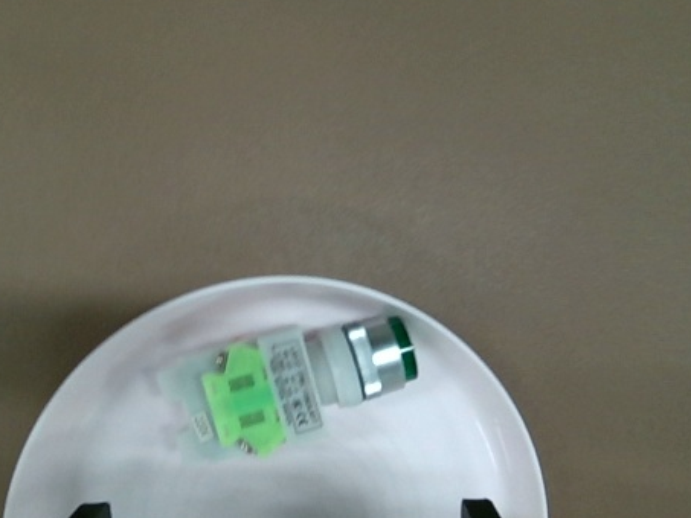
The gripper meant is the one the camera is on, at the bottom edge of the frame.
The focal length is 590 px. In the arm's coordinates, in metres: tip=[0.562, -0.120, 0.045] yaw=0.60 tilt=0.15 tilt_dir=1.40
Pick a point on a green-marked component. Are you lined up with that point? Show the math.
Green-marked component: at (241, 404)
Going straight down, the gripper lands at: (280, 459)
Error right in the image ≈ -0.013 m
Error up in the image ≈ 0.026 m
Image right, in the arm's axes = (cos(yaw), sin(yaw)) = (cos(0.60), sin(0.60)) = (0.825, 0.565)
Image up, in the arm's axes = (-sin(yaw), cos(yaw)) = (-0.565, 0.825)
Move = error right · image right + error up · image up = -0.013 · (0.825, 0.565) + 0.026 · (-0.565, 0.825) = (-0.025, 0.014) m
Goal = tip + move = (0.562, -0.120) + (-0.025, 0.014) = (0.537, -0.106) m
Distance to move = √((-0.025)² + 0.014²) = 0.029 m
Lined up (within 0.02 m)? 0.029 ≥ 0.02, so no
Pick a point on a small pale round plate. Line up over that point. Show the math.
Small pale round plate: at (350, 506)
Going straight down, the gripper lands at: (280, 459)
Error right in the image ≈ 0.025 m
Error up in the image ≈ -0.018 m
Image right, in the arm's axes = (cos(yaw), sin(yaw)) = (cos(0.60), sin(0.60)) = (0.825, 0.565)
Image up, in the arm's axes = (-sin(yaw), cos(yaw)) = (-0.565, 0.825)
Move = error right · image right + error up · image up = 0.025 · (0.825, 0.565) + (-0.018) · (-0.565, 0.825) = (0.031, -0.001) m
Goal = tip + move = (0.562, -0.120) + (0.031, -0.001) = (0.593, -0.121) m
Distance to move = √(0.031² + (-0.001)²) = 0.031 m
Lined up before moving (within 0.02 m)? 0.031 ≥ 0.02, so no
